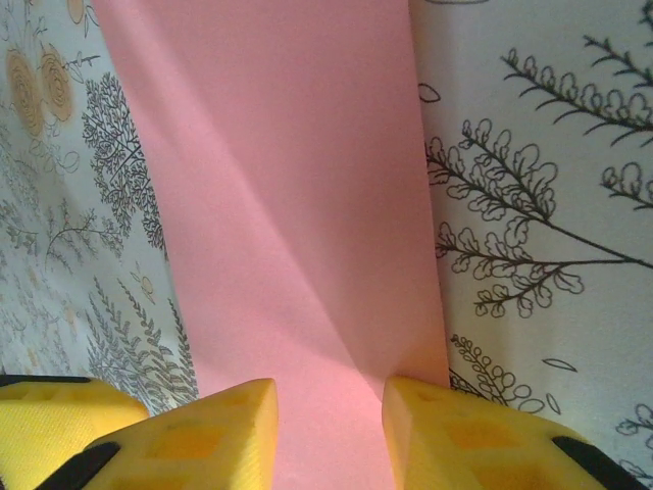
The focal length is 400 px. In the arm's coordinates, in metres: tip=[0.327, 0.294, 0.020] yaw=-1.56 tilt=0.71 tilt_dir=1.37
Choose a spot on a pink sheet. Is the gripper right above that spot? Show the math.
Pink sheet: pixel (275, 109)
Spot straight below the gripper: (351, 382)
Gap right in the image ≈ -0.019 m
Gap up in the image ≈ 0.064 m
Image right, in the arm's axes = (cos(yaw), sin(yaw)) = (cos(-1.56), sin(-1.56)) = (0.011, -1.000)
Image up, in the arm's axes = (-sin(yaw), cos(yaw)) = (1.000, 0.011)
Move = gap right × image right + gap up × image up = -0.019 × (0.011, -1.000) + 0.064 × (1.000, 0.011) = (0.064, 0.020) m
Goal = tip + move = (0.327, 0.294) + (0.064, 0.020) = (0.391, 0.314) m
Length of the move = √(0.064² + 0.020²) = 0.067 m
Lined up (within 0.02 m)? 0.067 ≥ 0.02, so no
